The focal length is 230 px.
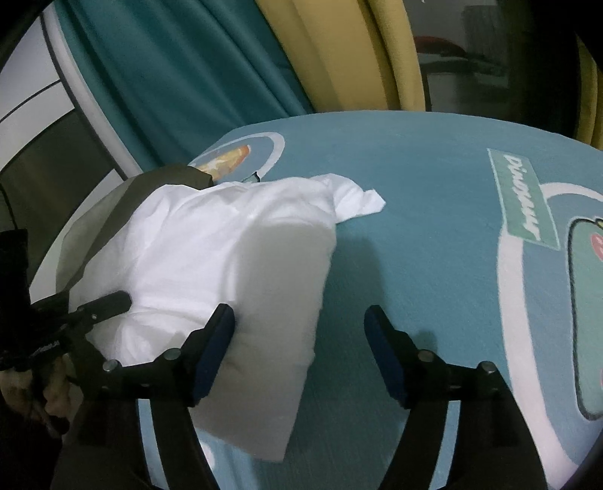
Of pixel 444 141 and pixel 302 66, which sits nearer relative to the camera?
pixel 444 141

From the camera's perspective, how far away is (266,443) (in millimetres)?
78

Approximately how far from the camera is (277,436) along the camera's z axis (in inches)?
3.17

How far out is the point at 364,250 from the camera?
0.17m

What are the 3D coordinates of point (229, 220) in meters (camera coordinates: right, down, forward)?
(-0.040, -0.017, 0.125)

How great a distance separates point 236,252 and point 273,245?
0.02 meters

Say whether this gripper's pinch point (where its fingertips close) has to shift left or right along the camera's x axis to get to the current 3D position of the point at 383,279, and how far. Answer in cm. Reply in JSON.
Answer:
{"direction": "right", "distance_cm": 5.5}

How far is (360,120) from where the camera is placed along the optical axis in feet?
1.06

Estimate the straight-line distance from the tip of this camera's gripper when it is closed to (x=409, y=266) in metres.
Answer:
0.08

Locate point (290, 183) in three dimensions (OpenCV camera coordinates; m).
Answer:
(-0.005, -0.040, 0.133)

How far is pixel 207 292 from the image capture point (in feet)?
0.37

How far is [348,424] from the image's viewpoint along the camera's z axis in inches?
3.75

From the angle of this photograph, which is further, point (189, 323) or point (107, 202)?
point (107, 202)

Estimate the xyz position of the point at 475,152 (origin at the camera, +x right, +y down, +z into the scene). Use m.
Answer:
(0.204, -0.113, 0.190)

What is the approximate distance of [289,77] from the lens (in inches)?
15.74

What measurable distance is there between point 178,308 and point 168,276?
25 mm

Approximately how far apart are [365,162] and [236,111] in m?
0.44

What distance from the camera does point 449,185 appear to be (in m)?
0.18

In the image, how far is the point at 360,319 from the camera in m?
0.13

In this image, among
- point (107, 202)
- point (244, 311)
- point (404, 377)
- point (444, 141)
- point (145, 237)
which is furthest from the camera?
point (107, 202)

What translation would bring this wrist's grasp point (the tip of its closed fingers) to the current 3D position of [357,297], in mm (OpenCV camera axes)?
(37, -6, 16)

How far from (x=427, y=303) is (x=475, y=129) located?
0.919 feet

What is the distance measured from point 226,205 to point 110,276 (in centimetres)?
12.5

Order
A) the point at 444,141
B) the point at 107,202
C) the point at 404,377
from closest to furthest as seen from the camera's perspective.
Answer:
the point at 404,377 < the point at 444,141 < the point at 107,202

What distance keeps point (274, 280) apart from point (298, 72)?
48.9cm

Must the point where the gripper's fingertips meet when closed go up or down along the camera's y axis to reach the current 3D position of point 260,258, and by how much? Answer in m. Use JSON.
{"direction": "up", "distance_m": 0.033}

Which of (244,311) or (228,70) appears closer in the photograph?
(244,311)
